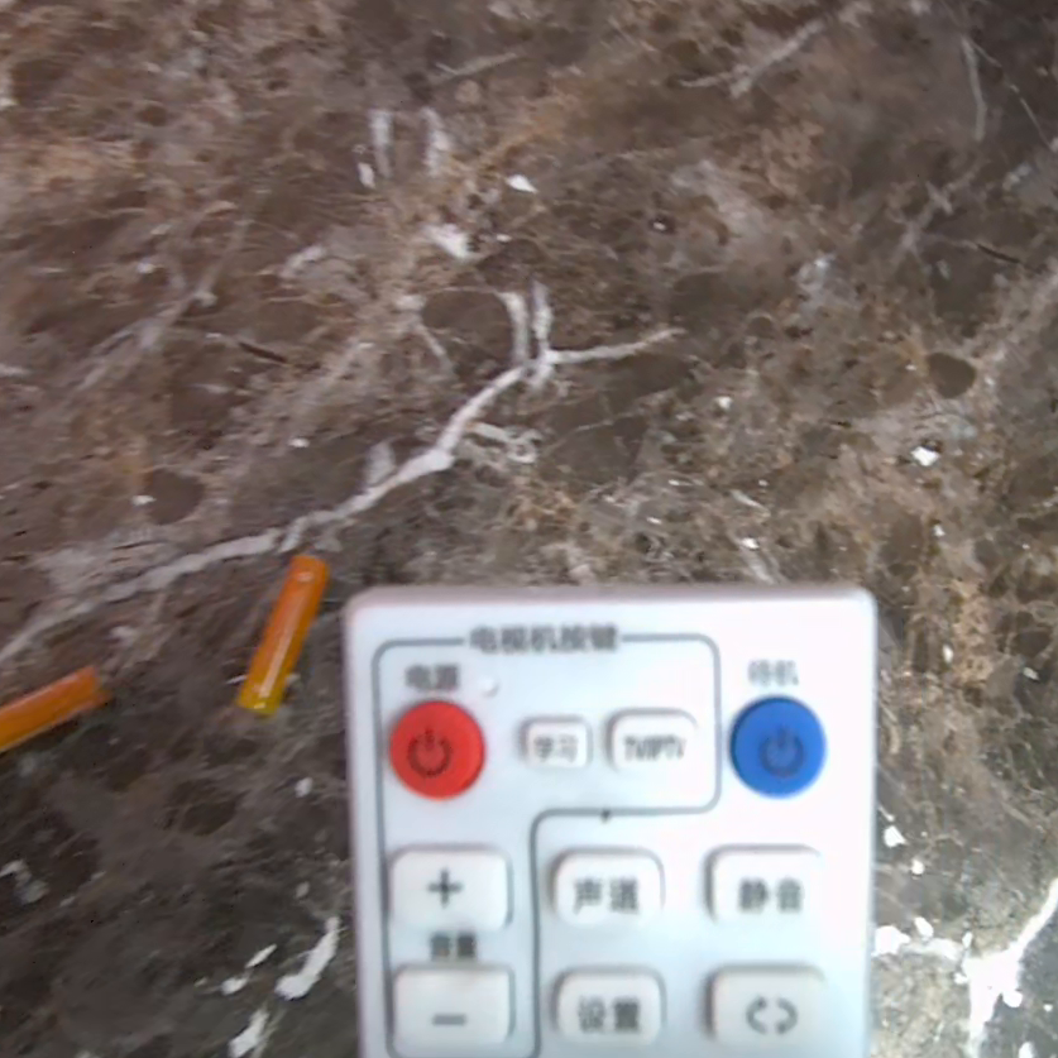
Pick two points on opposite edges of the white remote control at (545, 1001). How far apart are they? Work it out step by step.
Actual size ≈ 4.7 cm
Edge pixels: (359, 1001), (869, 1001)
Size in pixels = 869 - 359 = 510 px
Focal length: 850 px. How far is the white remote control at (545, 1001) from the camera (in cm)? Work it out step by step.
Depth = focal length · actual size / size in pixels = 850 · 4.7 / 510 = 7.8 cm
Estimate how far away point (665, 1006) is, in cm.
7.8
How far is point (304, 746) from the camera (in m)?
0.238
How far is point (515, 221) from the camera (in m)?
0.280
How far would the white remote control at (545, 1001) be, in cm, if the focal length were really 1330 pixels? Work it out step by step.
Depth = focal length · actual size / size in pixels = 1330 · 4.7 / 510 = 12.3 cm
